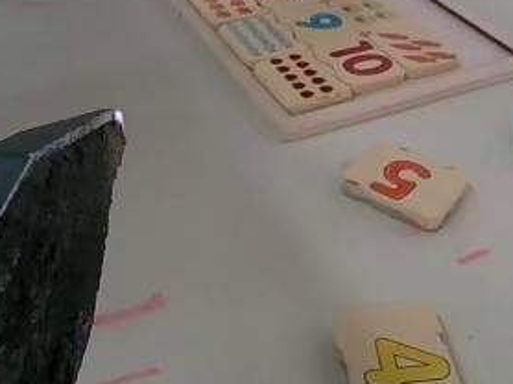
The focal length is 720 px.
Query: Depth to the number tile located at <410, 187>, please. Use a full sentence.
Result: Measured from the camera, the number tile located at <410, 187> is 22.9 centimeters away.
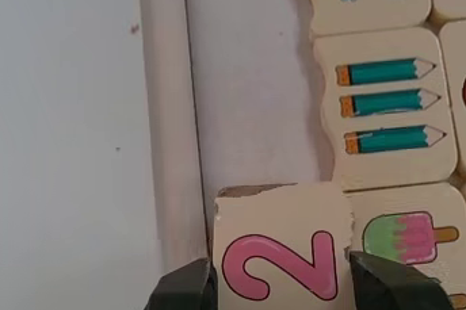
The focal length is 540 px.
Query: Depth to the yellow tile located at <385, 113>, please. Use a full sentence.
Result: Measured from the camera, the yellow tile located at <385, 113> is 11.6 centimeters away.
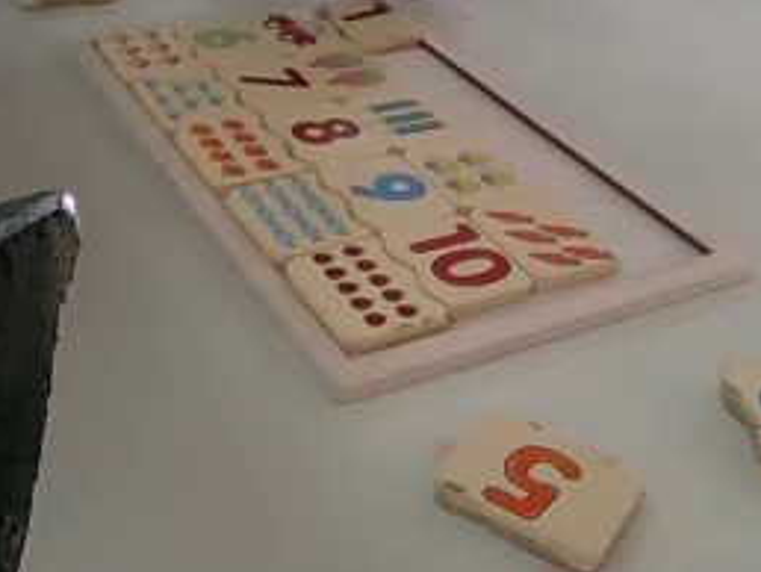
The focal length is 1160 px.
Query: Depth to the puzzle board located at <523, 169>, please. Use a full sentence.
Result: Measured from the camera, the puzzle board located at <523, 169> is 34.2 centimeters away.
